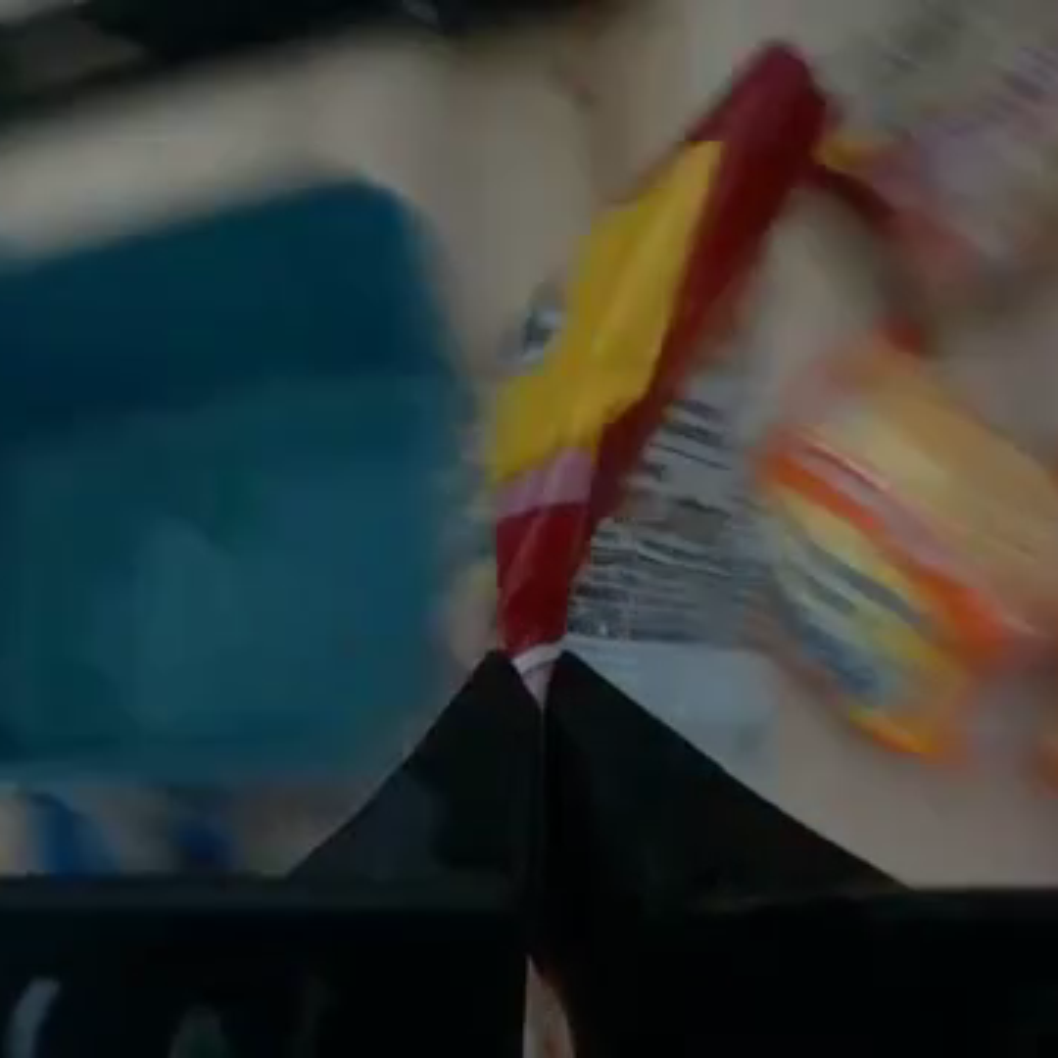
**Question:** Can you estimate how far the teal bin at (113,512) is from the packet at (915,515)?
**Answer:** 325 mm

**Question:** 60 mm of clearance, enough for the packet at (915,515)? Yes or no?
**Answer:** no

**Question:** Which one's further back, the packet at (915,515) or the teal bin?
**Answer:** the teal bin

